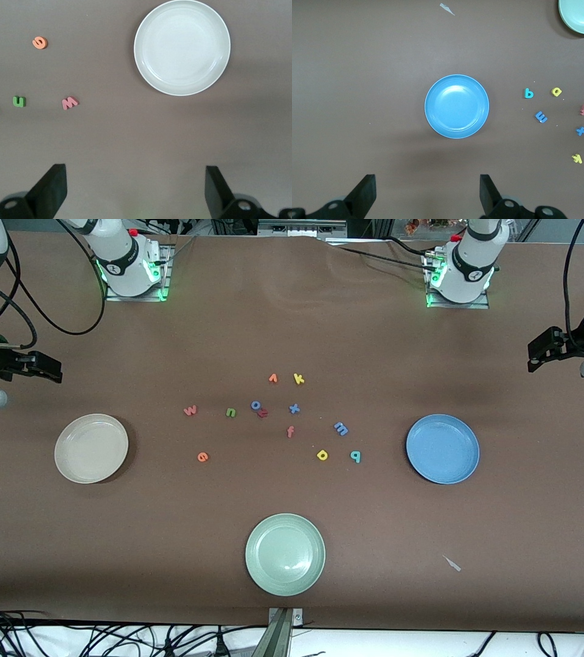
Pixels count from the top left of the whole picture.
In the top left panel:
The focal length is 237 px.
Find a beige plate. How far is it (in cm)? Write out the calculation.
Location: (182, 47)
Endpoints: (133, 47), (230, 47)
Size in the image = 230 - 133 = 97 px
Real size: about 19.8 cm
Depth = focal length * real size / size in the image = 237 * 19.8 / 97 = 48.4 cm
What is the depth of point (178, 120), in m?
0.56
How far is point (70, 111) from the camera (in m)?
0.55
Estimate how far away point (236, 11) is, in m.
0.49
